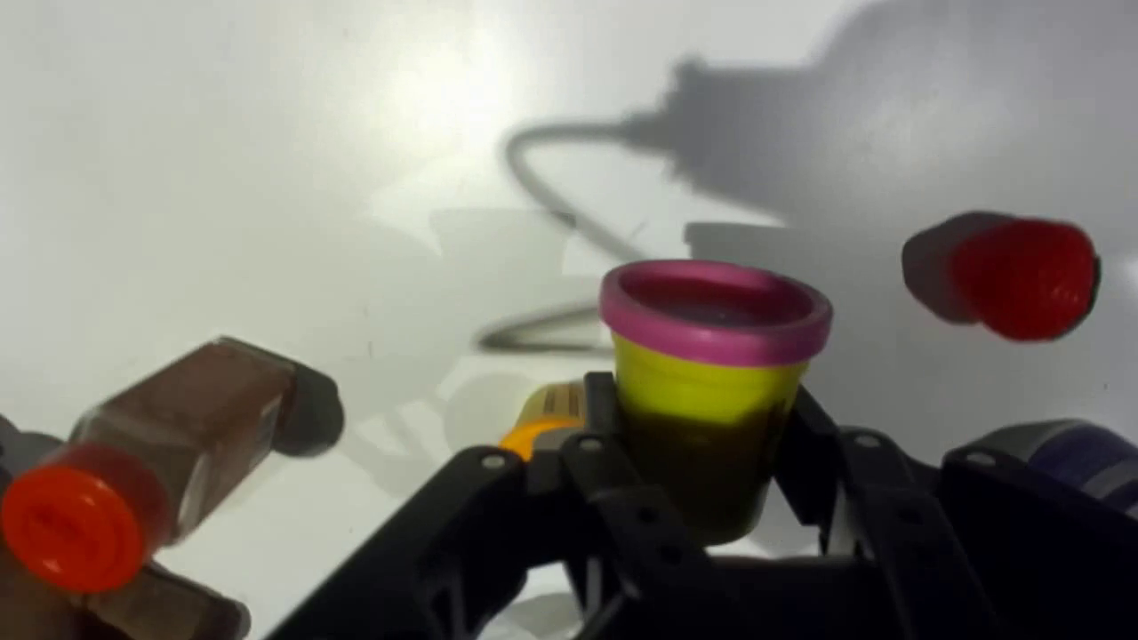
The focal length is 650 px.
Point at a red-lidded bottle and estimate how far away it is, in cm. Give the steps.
Pixel: (172, 441)
Edge pixels: (32, 571), (267, 353)
Size in pixels = sqrt((267 - 32)^2 + (571 - 353)^2) = 321 px
Actual size ≈ 11.2 cm
Depth = focal length * actual size / size in pixels = 650 * 11.2 / 321 = 22.7 cm
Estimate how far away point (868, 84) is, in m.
0.247
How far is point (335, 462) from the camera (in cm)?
30.8
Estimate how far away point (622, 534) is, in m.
0.092
